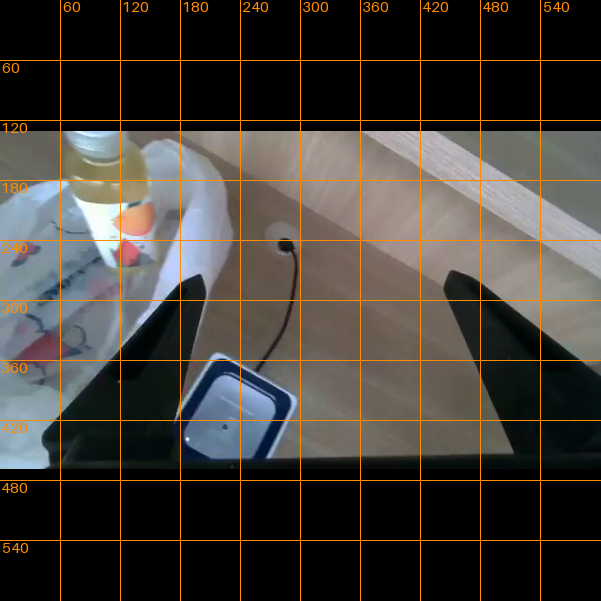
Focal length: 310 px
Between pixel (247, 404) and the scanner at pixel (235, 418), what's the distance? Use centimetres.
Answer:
1.8 cm
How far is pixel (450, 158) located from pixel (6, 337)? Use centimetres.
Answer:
40.1 cm
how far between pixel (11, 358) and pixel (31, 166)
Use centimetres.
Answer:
23.6 cm
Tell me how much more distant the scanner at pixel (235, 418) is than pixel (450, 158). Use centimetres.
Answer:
9.4 cm
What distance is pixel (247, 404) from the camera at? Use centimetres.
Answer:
30.8 cm
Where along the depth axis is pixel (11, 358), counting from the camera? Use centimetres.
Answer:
27.0 cm
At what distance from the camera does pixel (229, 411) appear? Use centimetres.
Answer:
30.0 cm
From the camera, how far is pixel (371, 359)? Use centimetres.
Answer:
43.1 cm
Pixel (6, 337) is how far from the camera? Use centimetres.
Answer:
27.6 cm
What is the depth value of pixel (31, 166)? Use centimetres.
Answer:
35.7 cm
